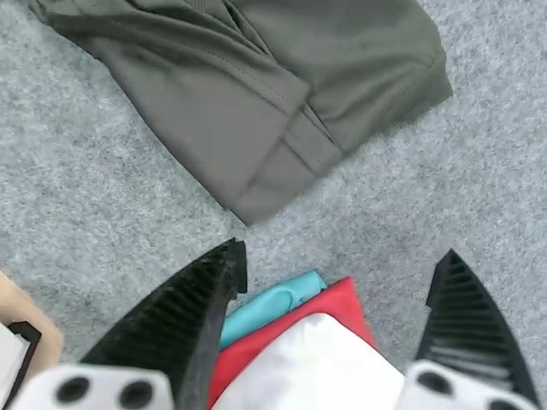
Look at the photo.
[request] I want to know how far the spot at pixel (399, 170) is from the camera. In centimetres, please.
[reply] Depth: 24.9 centimetres.
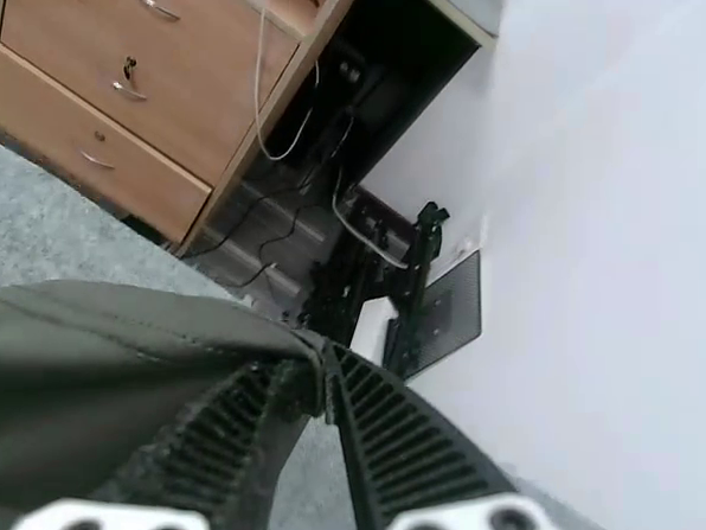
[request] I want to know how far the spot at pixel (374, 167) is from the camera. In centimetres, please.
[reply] Depth: 139.2 centimetres.
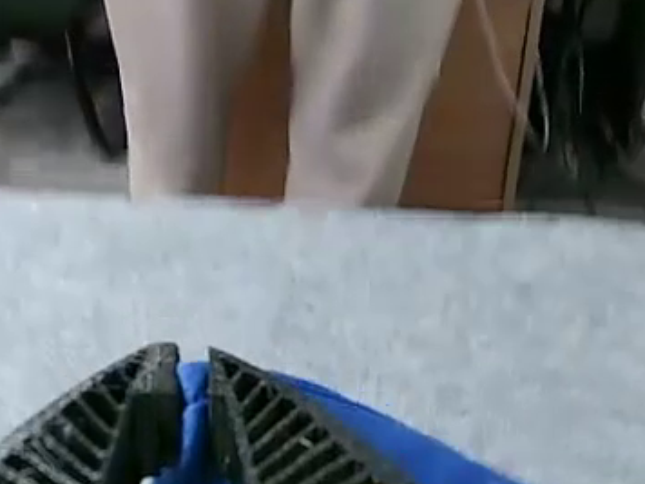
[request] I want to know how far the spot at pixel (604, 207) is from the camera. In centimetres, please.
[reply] Depth: 143.0 centimetres.
